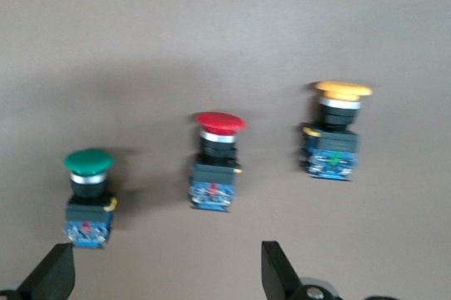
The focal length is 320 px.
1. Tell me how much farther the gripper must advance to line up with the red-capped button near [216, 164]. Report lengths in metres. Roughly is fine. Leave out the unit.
0.10
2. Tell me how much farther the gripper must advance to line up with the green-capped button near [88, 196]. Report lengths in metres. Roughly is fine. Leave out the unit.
0.10
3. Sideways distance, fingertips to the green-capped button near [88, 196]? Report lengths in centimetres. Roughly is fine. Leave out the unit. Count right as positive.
-7
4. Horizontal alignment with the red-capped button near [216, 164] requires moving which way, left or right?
right
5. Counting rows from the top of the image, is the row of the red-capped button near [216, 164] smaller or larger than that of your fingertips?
smaller
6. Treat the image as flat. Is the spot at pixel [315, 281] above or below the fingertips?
below
